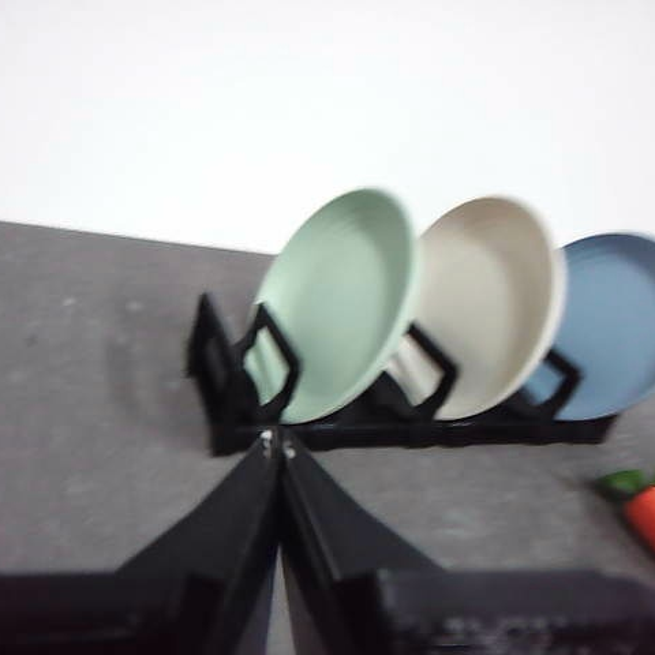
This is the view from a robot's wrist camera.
To be level with the rack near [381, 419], the gripper must still advance 0.361 meters.
The left-right offset of the rack with respect to the end effector is 0.090 meters to the right.
